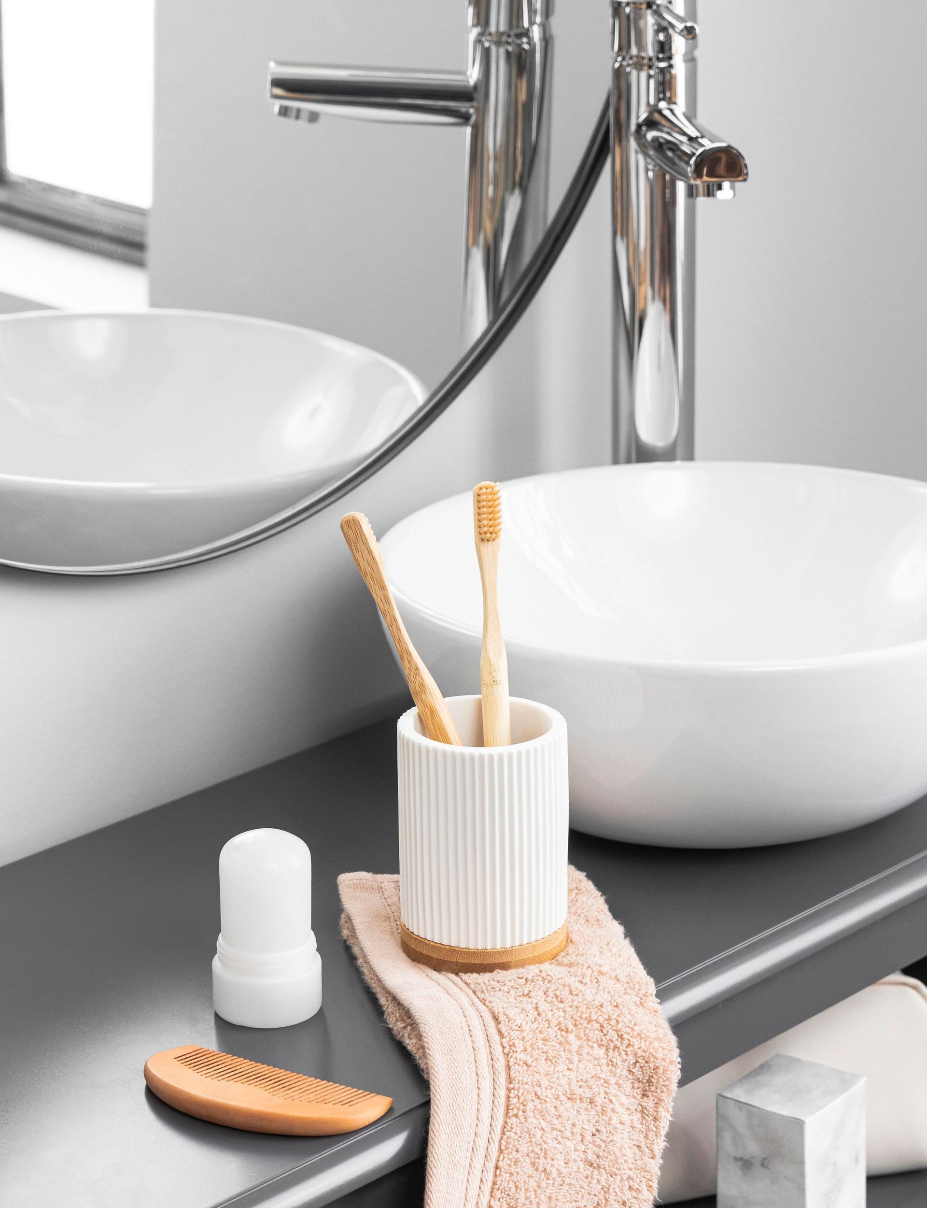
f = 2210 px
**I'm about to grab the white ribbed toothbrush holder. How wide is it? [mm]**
72

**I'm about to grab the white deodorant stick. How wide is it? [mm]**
40

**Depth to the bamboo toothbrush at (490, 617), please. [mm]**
999

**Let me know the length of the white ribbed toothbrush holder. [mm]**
118

